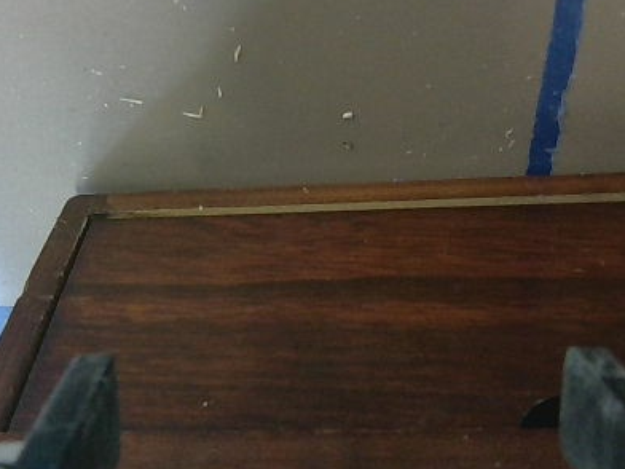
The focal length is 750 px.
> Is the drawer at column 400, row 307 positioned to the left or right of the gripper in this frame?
right
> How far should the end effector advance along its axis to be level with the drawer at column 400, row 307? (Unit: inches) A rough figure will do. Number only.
3
